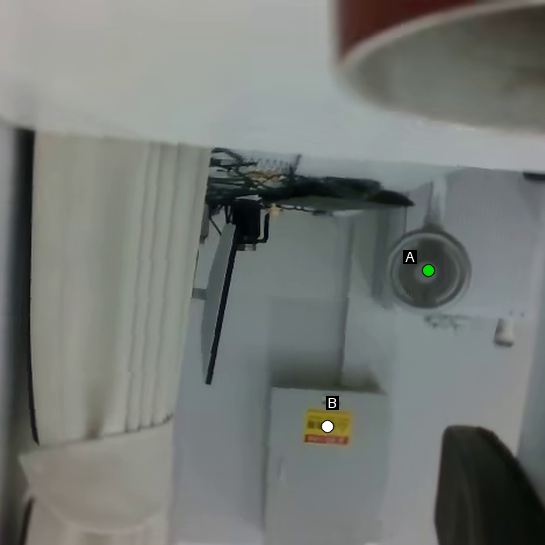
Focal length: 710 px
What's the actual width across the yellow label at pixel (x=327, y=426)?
0.23 m
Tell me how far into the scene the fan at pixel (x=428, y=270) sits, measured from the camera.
3.13 m
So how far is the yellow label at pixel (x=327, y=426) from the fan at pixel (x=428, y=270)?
0.98 m
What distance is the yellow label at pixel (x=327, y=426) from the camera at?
3.57 m
